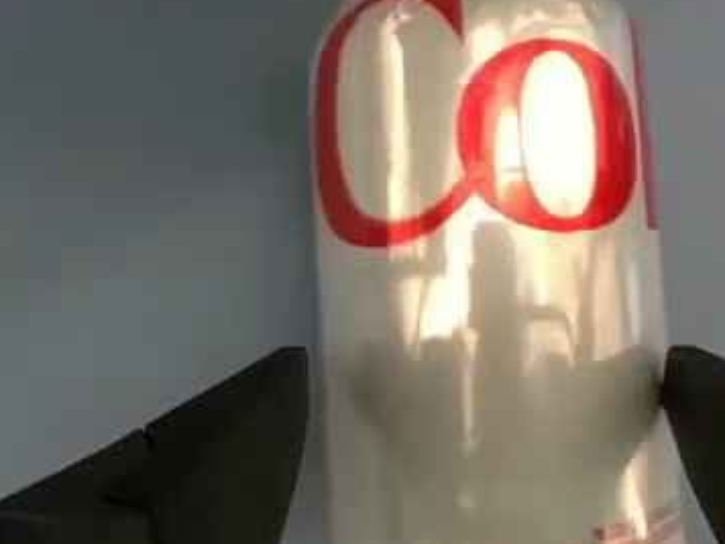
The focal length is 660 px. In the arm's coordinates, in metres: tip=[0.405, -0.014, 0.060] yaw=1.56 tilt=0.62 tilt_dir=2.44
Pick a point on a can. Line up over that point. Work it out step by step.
Can: pixel (508, 469)
Where the gripper would land: (486, 375)
Error right in the picture: about -0.001 m
Error up in the picture: about -0.014 m
Picture right, in the arm's axes = (cos(yaw), sin(yaw)) = (cos(1.56), sin(1.56)) = (0.011, 1.000)
Picture up, in the arm's axes = (-sin(yaw), cos(yaw)) = (-1.000, 0.011)
Move = error right * picture right + error up * picture up = -0.001 * (0.011, 1.000) + (-0.014) * (-1.000, 0.011) = (0.014, -0.001) m
New position = tip + move = (0.405, -0.014) + (0.014, -0.001) = (0.419, -0.015) m
Length of the move = sqrt(0.014^2 + (-0.001)^2) = 0.014 m
Lined up already (within 0.02 m)? 0.014 < 0.02, so yes
